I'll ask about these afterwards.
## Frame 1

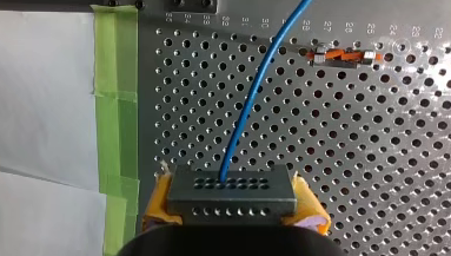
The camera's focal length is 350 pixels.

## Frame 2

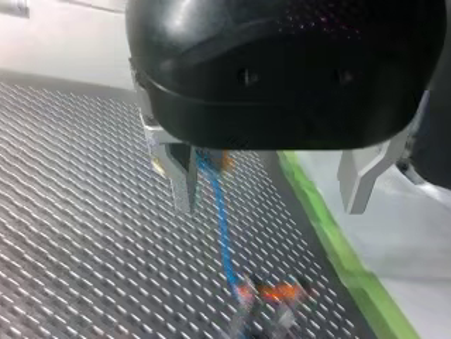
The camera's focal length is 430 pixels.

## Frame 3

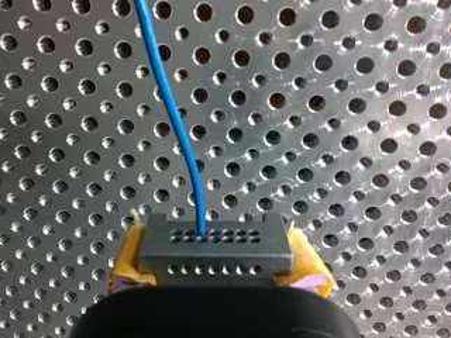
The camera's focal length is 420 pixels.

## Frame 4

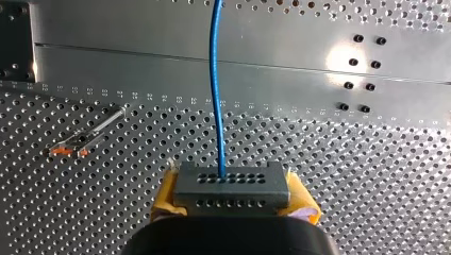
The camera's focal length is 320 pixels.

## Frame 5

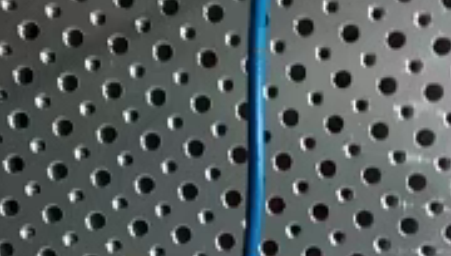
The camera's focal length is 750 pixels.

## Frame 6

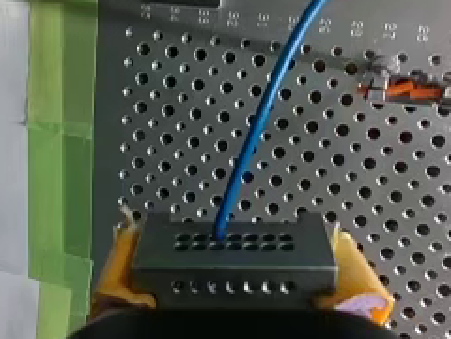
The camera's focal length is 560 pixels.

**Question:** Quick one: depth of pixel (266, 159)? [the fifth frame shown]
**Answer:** Approx. 337 mm

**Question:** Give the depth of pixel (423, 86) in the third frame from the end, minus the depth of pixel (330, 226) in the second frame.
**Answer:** -129 mm

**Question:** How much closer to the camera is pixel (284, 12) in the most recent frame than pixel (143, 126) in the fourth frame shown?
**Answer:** 85 mm

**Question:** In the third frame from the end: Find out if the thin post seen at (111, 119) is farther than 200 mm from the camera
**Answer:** Yep

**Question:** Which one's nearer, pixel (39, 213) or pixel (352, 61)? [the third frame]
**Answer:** Pixel (352, 61)

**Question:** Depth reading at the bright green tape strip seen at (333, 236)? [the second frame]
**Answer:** Approx. 546 mm

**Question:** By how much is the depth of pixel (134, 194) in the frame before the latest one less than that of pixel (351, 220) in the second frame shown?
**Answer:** 253 mm

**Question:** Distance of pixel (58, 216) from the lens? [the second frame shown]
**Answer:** Approx. 451 mm

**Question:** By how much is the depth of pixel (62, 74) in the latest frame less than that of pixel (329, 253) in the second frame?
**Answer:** 108 mm

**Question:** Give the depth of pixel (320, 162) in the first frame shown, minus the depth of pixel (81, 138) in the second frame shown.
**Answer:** -225 mm

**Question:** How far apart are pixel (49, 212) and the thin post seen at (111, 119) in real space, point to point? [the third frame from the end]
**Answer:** Approx. 207 mm

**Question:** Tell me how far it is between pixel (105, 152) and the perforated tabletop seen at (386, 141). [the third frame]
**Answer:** Approx. 154 mm

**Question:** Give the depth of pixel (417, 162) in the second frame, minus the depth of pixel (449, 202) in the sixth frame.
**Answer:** 453 mm

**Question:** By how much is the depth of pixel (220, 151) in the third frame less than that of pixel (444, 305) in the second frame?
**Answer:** 245 mm

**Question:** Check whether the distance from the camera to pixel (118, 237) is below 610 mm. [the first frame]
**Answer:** Yep

